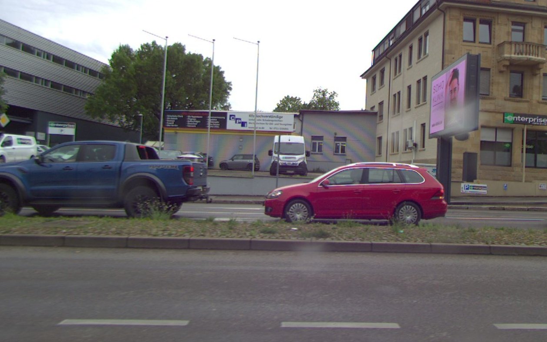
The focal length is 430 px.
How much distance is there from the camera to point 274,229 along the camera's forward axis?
25.5ft

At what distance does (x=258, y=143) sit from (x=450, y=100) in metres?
23.8

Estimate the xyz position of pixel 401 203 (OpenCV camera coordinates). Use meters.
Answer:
(2.99, 0.74, 9.80)

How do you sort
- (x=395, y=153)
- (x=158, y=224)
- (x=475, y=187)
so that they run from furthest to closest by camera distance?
1. (x=395, y=153)
2. (x=475, y=187)
3. (x=158, y=224)

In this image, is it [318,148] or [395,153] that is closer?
[395,153]

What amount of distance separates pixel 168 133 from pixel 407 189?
34.4 m

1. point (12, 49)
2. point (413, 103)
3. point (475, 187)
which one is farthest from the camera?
point (12, 49)

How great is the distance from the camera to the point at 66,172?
10.5 meters

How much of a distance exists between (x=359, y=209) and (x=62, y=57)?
6595 centimetres

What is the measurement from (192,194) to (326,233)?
4284 millimetres

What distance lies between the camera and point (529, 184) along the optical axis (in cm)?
2296

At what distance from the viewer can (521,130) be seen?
25751 mm

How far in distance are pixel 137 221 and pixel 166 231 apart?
4.26 ft

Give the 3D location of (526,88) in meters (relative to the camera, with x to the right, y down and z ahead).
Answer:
(16.61, -5.21, 26.56)

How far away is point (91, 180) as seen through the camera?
10.4 metres

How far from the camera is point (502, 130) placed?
1053 inches

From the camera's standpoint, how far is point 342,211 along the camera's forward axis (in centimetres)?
991

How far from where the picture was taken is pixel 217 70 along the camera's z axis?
72.5m

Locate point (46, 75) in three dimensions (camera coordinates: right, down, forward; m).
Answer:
(-31.11, -12.80, 62.53)

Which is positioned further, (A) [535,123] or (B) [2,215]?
(A) [535,123]

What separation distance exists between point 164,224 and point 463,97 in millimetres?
13048

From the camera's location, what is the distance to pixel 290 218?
9849 millimetres

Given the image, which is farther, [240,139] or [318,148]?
[318,148]
